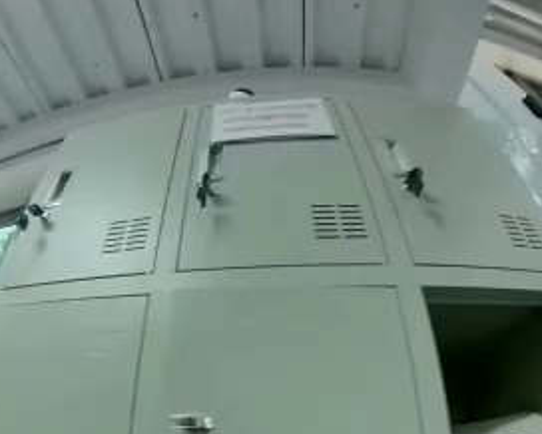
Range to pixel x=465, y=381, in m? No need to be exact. About 0.55 m.
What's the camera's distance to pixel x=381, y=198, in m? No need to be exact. About 0.44 m.
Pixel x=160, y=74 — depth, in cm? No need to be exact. About 163 cm.
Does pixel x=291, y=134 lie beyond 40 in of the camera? No.
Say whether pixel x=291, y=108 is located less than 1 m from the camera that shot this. Yes.
